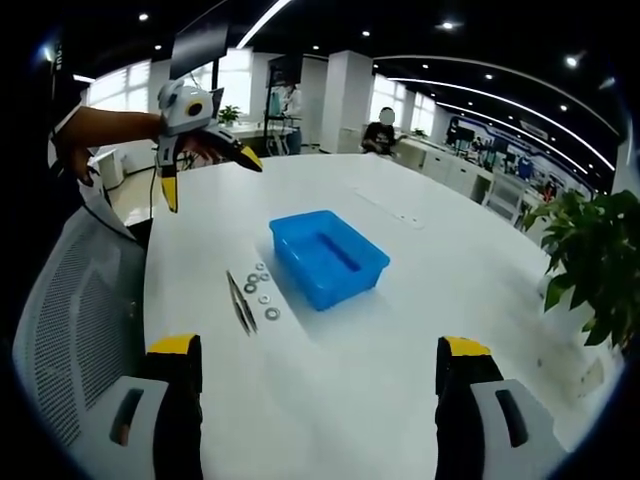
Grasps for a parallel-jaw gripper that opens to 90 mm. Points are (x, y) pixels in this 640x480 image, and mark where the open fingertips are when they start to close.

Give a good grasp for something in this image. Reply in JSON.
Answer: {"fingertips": [[274, 268], [304, 260]]}

